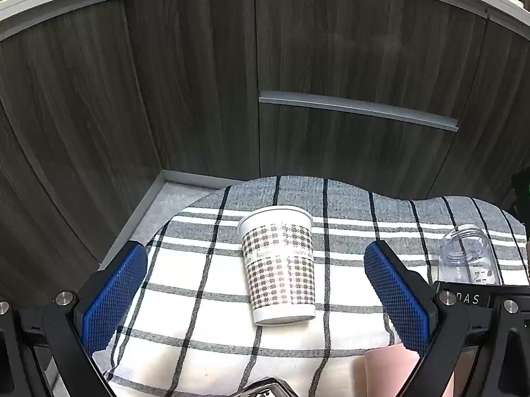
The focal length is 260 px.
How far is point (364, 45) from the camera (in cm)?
53.9
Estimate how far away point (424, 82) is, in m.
0.548
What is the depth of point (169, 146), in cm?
89.7
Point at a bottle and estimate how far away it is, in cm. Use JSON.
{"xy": [466, 253], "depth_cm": 23.6}
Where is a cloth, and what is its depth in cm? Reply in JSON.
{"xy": [188, 344], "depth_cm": 19.2}
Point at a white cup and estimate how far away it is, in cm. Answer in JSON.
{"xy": [274, 234], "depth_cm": 21.1}
